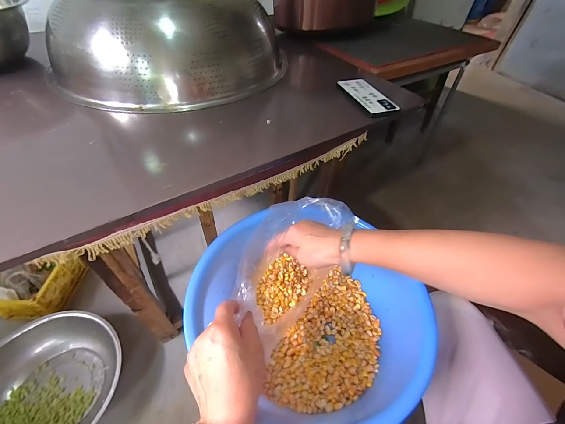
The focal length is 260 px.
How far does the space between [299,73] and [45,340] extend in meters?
1.17

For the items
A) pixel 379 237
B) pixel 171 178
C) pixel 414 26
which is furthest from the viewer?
pixel 414 26

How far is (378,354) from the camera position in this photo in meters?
0.41

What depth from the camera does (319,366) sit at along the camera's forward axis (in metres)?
0.40

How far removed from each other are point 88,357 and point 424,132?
2064 mm

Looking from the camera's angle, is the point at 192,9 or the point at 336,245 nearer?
the point at 336,245

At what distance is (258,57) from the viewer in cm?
61.3

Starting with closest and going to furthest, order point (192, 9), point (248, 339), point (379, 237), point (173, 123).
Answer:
point (248, 339)
point (379, 237)
point (192, 9)
point (173, 123)

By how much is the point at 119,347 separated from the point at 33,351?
24.3 cm

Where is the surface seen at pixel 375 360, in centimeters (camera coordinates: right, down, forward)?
(14.0, 22.5, 40.1)

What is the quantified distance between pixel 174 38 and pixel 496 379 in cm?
86.2

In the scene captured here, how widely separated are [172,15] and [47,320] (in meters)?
0.85

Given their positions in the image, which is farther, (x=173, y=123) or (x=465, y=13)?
(x=465, y=13)

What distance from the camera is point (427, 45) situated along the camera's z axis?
1028mm

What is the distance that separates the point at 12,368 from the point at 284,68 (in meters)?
1.07

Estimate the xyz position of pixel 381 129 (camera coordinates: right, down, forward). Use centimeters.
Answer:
(63.5, -52.8, 170.2)

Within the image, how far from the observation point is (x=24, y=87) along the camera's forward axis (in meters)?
0.65

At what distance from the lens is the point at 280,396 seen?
1.183 feet

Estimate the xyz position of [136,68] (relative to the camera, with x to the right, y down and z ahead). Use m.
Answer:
(-0.307, -0.303, 0.559)

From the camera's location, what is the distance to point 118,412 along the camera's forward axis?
0.73 metres

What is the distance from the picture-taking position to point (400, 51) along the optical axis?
1.04m

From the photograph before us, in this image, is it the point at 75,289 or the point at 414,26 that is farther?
the point at 414,26

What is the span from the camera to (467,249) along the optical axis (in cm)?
28.3
